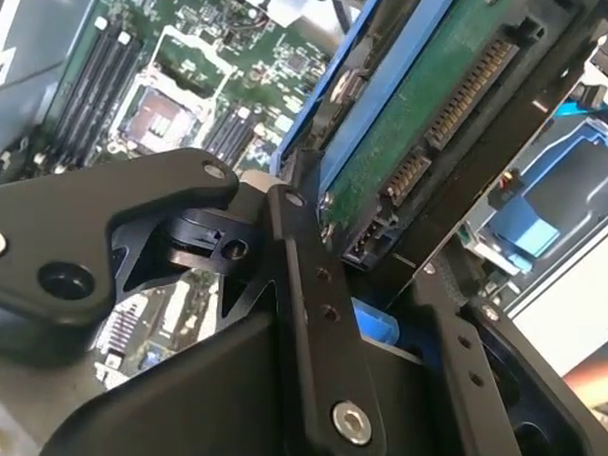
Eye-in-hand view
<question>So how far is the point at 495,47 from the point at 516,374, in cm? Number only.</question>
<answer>7.0</answer>
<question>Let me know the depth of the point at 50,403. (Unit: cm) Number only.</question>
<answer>6.4</answer>
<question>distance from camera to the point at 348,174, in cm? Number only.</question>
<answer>13.0</answer>
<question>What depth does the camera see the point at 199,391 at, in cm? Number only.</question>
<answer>6.9</answer>
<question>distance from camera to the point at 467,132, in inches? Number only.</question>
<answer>4.0</answer>
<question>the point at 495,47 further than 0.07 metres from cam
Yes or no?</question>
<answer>Yes.</answer>
